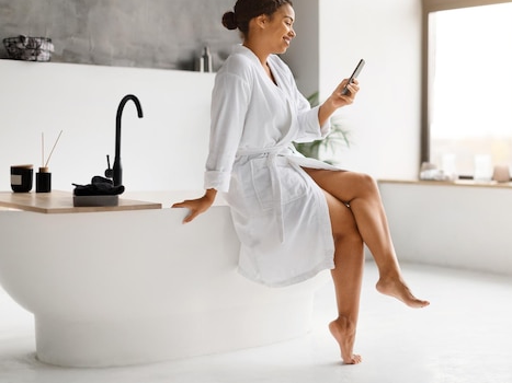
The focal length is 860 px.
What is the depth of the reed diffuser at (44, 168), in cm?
334.6
